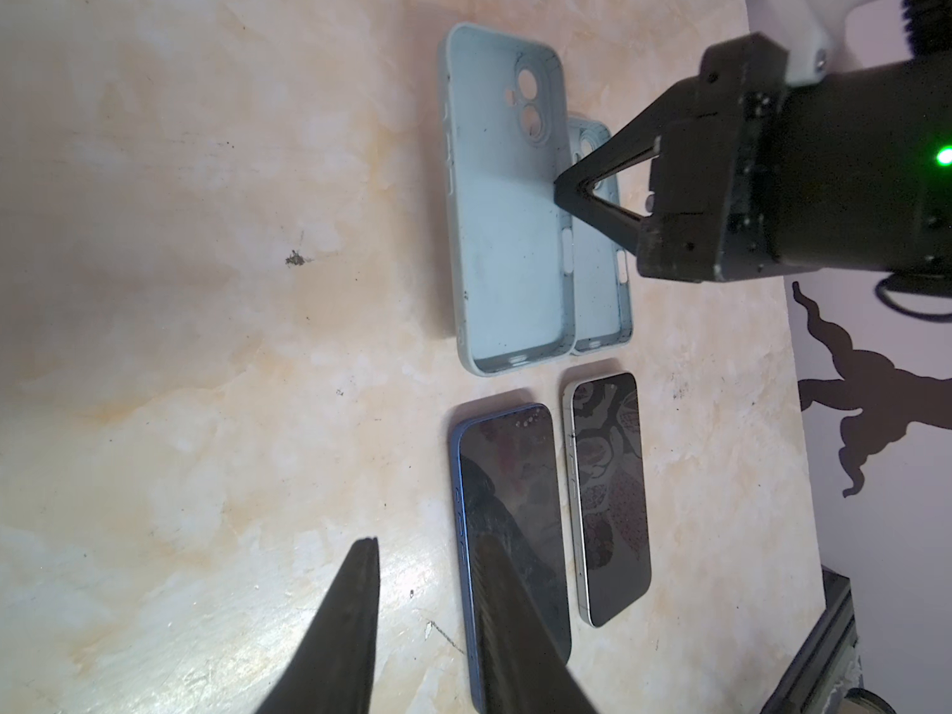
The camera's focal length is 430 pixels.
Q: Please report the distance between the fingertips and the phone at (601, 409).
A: 228 mm.
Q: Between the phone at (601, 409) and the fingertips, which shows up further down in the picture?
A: The fingertips.
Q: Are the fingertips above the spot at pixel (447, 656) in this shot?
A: Yes.
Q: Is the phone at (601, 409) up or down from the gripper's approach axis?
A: Down.
